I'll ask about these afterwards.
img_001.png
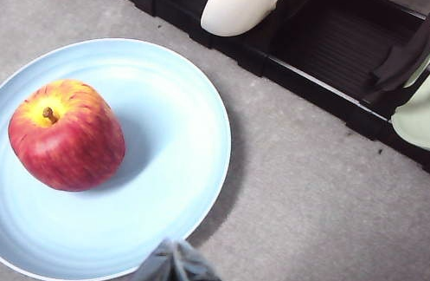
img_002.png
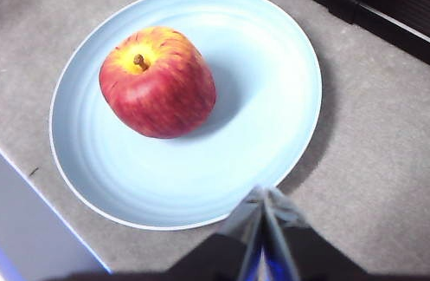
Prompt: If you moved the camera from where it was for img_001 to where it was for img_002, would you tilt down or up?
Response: down

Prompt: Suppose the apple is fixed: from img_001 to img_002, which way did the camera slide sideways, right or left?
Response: left

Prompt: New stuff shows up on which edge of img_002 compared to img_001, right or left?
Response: left

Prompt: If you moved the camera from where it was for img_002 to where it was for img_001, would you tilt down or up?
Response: up

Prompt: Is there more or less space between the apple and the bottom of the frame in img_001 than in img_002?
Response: less

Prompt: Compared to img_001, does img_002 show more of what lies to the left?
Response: yes

